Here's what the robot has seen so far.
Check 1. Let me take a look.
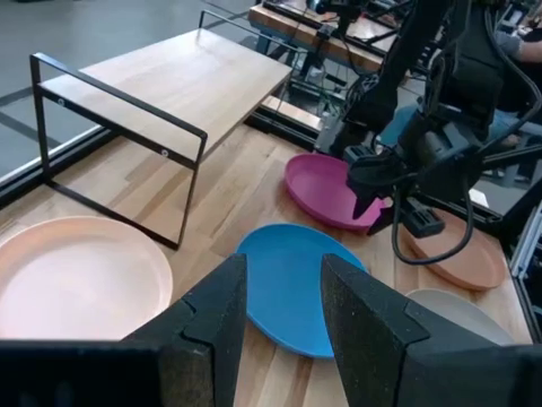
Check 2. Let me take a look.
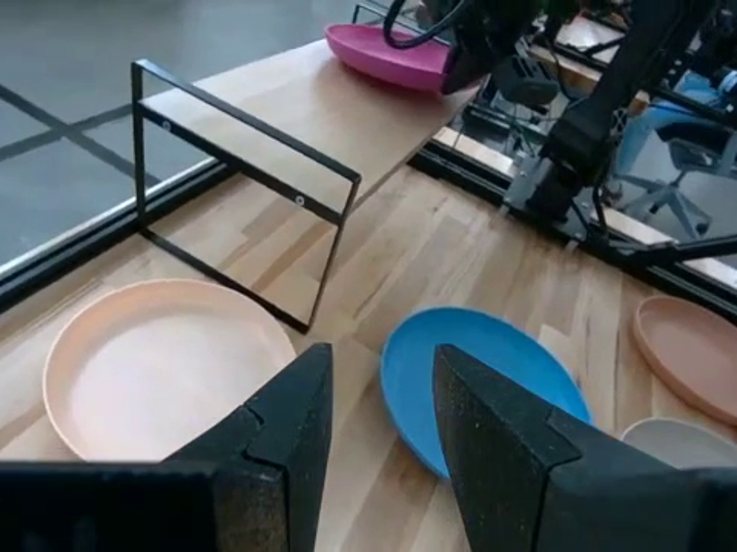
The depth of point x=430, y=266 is 24 inches.
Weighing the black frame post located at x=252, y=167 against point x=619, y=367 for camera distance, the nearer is the black frame post located at x=252, y=167.
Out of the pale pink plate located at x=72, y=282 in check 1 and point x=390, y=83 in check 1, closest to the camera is the pale pink plate located at x=72, y=282 in check 1.
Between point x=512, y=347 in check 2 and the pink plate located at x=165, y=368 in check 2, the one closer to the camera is the pink plate located at x=165, y=368 in check 2.
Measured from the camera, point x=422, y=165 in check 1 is 17 inches away.
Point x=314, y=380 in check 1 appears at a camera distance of 16 inches.
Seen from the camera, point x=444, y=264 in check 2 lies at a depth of 24 inches.
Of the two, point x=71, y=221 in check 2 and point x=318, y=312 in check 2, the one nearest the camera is point x=318, y=312 in check 2.
